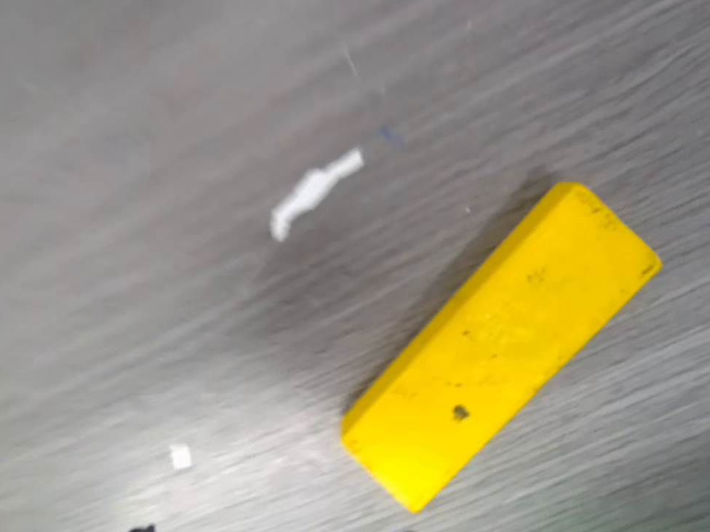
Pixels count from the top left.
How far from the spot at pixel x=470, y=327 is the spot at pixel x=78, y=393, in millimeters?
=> approx 120 millimeters
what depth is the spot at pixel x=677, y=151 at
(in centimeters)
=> It's about 13.9 centimeters away.
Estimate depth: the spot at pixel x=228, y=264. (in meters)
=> Roughly 0.140 meters.
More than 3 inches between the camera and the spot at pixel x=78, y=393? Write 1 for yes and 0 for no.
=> 1
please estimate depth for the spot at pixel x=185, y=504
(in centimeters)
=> It's 15.1 centimeters away.
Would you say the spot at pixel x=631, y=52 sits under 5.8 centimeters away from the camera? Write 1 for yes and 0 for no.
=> 0
